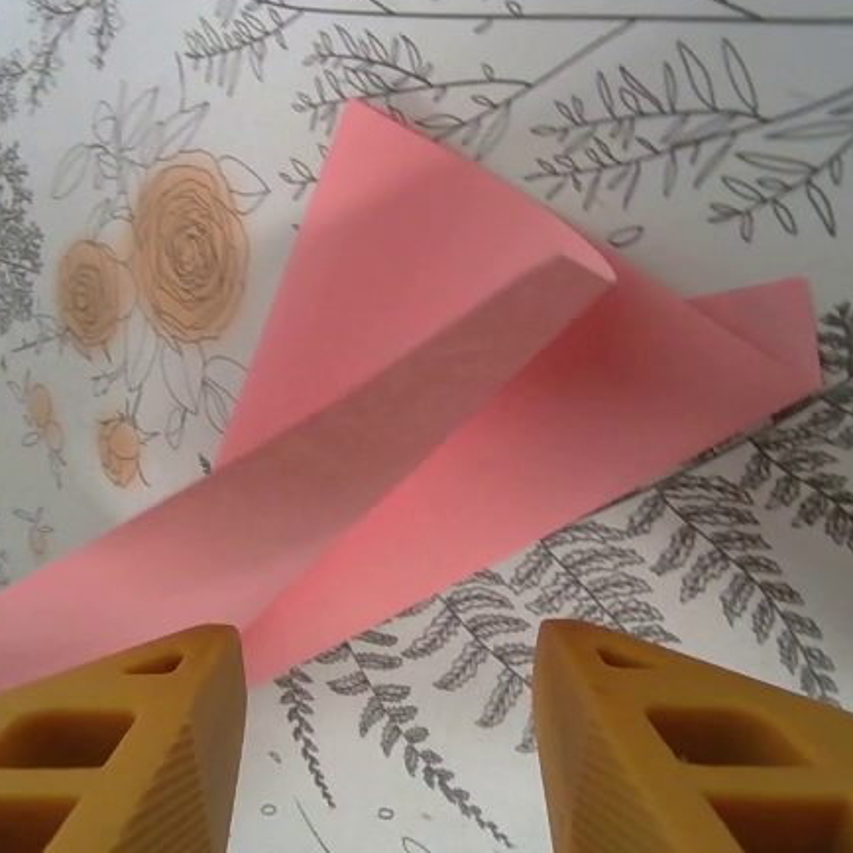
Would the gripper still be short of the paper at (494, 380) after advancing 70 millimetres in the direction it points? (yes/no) no
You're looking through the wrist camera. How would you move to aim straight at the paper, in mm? right: 15 millimetres / up: 21 millimetres
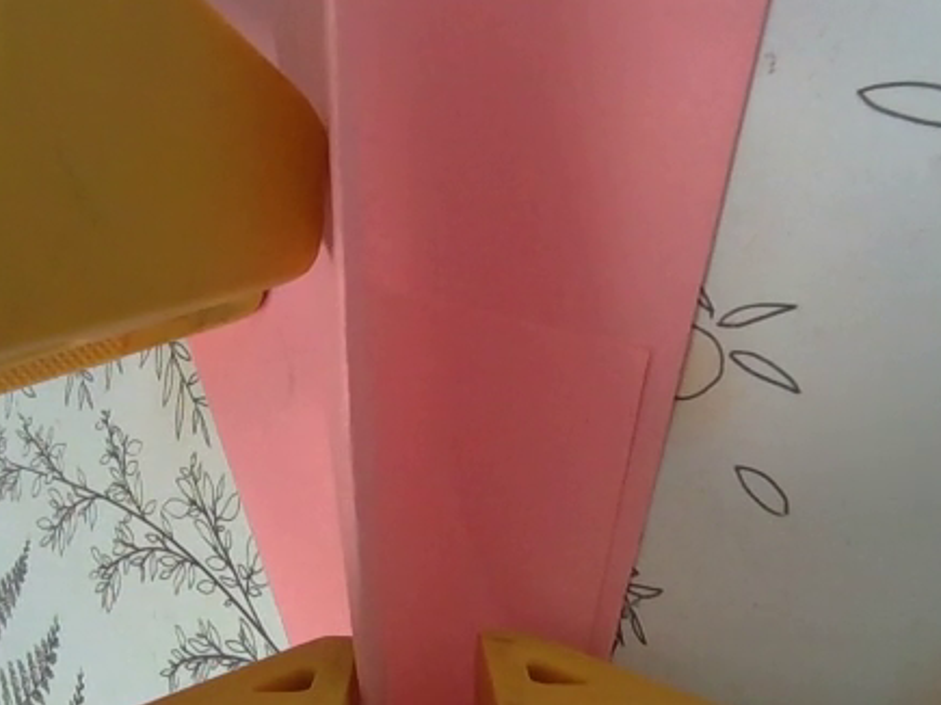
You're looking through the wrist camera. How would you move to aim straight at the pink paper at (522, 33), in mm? right: 11 millimetres / up: 64 millimetres
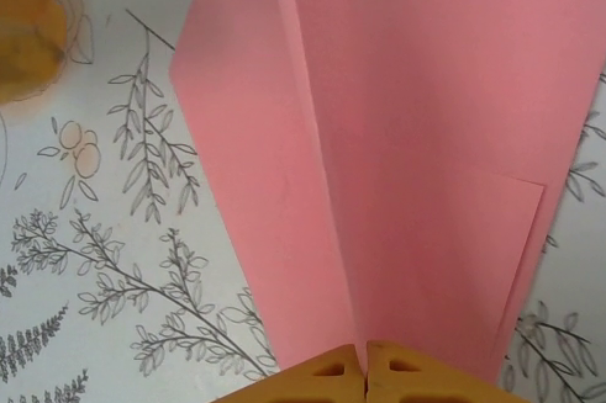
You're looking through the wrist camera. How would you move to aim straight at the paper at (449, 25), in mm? right: 17 millimetres / up: 59 millimetres
